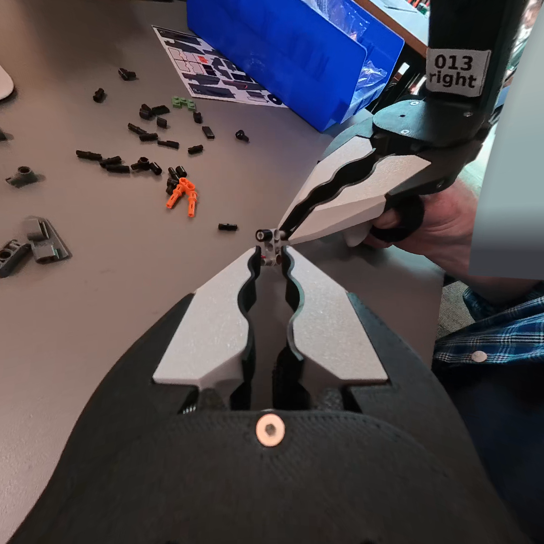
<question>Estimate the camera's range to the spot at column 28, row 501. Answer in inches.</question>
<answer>3.9 in</answer>
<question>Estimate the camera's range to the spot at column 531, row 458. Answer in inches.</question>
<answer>5.2 in</answer>
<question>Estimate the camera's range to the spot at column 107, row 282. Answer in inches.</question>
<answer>5.9 in</answer>
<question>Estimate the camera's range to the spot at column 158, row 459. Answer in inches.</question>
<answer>1.8 in</answer>
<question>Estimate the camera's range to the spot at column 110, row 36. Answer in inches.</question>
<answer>10.7 in</answer>
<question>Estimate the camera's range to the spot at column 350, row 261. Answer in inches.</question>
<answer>9.4 in</answer>
